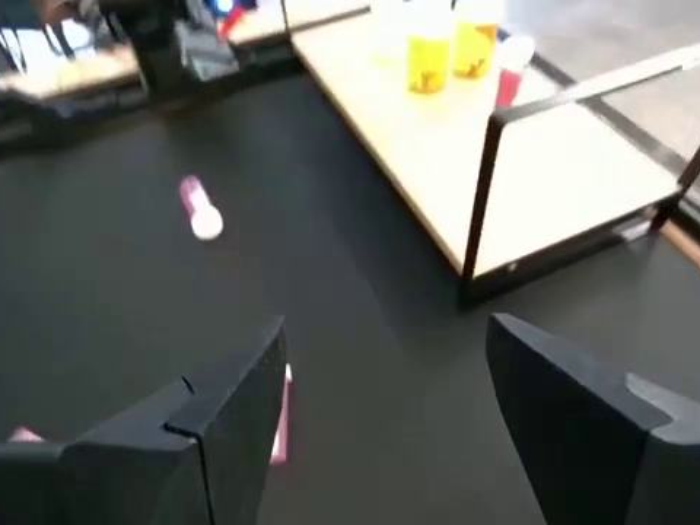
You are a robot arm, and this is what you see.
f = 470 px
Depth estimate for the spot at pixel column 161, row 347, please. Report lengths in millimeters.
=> Around 369 millimeters
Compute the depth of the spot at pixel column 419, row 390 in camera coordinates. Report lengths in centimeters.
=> Around 33.3 centimeters
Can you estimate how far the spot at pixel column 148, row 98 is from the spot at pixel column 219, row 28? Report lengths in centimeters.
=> Around 12.4 centimeters
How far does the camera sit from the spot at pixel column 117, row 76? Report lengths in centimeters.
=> Around 60.0 centimeters
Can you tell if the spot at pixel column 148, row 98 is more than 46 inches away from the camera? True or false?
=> False
